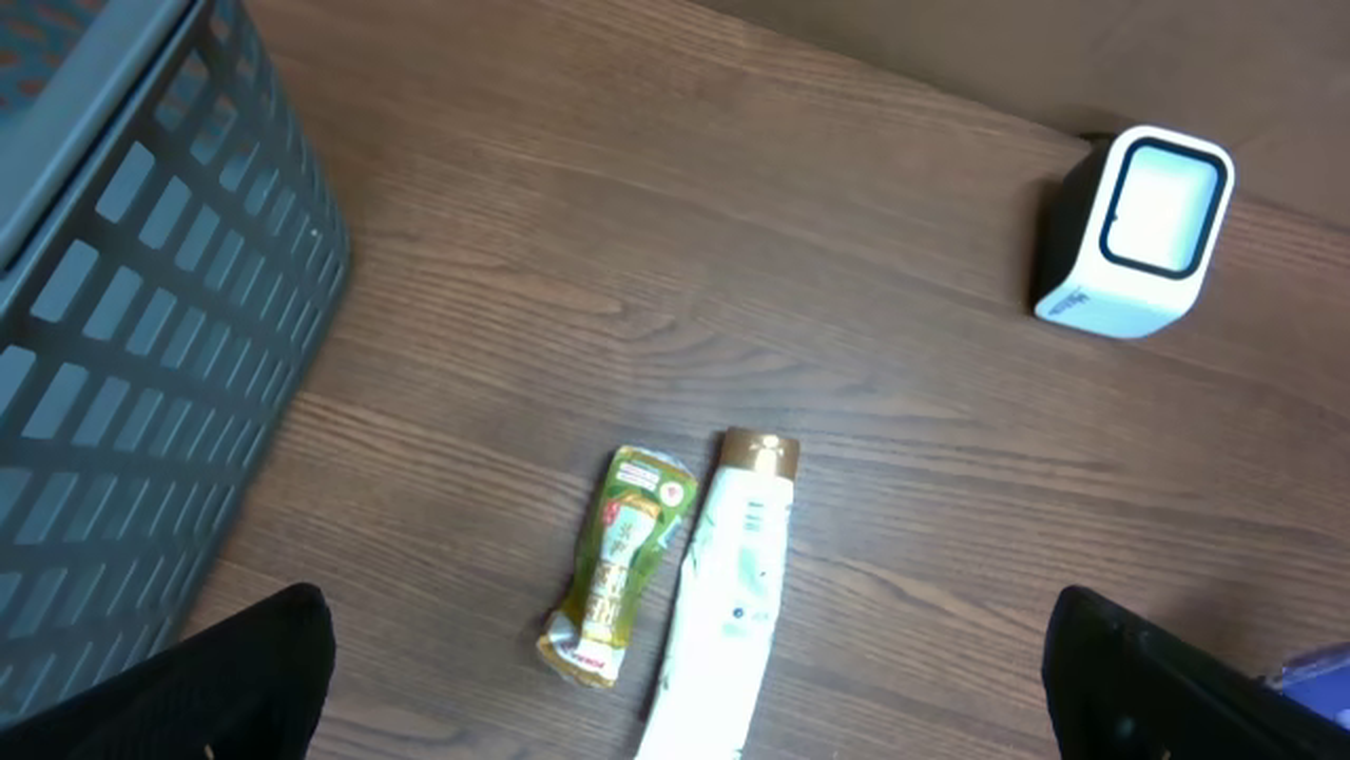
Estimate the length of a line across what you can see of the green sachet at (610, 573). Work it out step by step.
Real span ≈ 13.6 cm
Endpoints: (565, 676), (664, 454)
Span in pixels = √((664 - 565)² + (676 - 454)²) = 243 px
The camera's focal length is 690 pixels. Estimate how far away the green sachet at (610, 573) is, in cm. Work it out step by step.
Distance = focal length · real span / span in pixels = 690 · 13.6 / 243 = 38.6 cm
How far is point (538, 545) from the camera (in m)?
0.433
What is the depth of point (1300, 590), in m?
0.487
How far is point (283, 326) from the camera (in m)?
0.358
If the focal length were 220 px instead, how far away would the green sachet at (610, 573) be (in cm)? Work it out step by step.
Distance = focal length · real span / span in pixels = 220 · 13.6 / 243 = 12.3 cm
